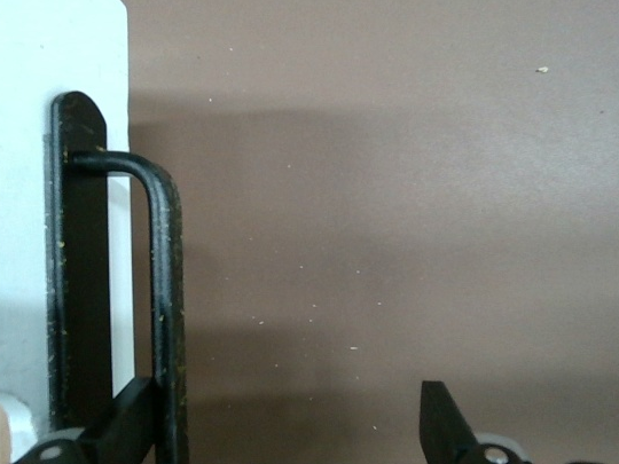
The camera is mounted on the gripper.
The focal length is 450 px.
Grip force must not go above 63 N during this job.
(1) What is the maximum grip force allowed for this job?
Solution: 63 N
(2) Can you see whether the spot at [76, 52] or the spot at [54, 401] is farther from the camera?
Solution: spot at [76, 52]
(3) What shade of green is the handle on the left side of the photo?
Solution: It isn't green; it's black.
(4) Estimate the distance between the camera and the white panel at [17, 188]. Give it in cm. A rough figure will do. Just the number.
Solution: 14
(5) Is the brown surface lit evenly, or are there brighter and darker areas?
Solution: The lighting is uneven, with a brighter sheen toward the right and darker shadows toward the lower left.
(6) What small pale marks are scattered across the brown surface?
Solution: Specks
